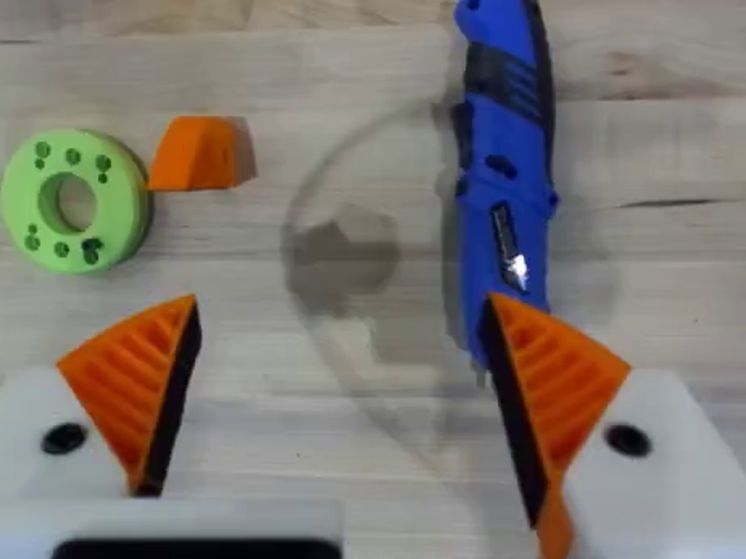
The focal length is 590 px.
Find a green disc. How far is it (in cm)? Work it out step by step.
Position in the image: (60, 153)
Edge pixels: (0, 201), (149, 201)
Span in the image = 149 - 0 = 149 px
Actual span ≈ 9.1 cm
Depth = focal length * actual span / span in the image = 590 * 9.1 / 149 = 36.0 cm
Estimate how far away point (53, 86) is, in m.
0.366
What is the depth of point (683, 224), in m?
0.343
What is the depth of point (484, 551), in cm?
39.3
